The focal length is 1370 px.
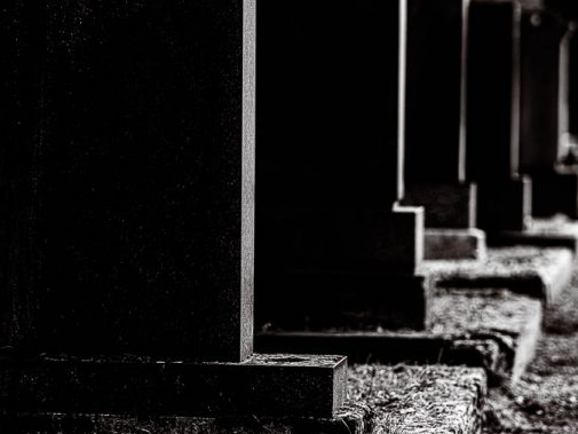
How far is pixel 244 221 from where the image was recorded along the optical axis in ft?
11.0

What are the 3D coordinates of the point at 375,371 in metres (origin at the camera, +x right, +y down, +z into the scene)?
(0.27, 0.47, 4.19)

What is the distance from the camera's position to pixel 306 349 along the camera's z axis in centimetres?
450

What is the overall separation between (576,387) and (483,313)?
18.8 inches

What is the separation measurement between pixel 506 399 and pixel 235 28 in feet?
6.34

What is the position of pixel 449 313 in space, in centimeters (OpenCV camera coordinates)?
(61, 37, 520)

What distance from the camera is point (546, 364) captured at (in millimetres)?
5347

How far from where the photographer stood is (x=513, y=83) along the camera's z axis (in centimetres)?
716

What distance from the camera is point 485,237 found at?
726 centimetres

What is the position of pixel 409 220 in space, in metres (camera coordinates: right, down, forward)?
(0.42, 0.01, 4.76)

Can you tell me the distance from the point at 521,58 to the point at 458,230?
2.75 m

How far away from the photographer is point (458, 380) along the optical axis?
4.04 meters

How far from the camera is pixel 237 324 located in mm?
3372

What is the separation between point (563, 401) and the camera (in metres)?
4.77

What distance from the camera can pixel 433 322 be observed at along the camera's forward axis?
496 cm
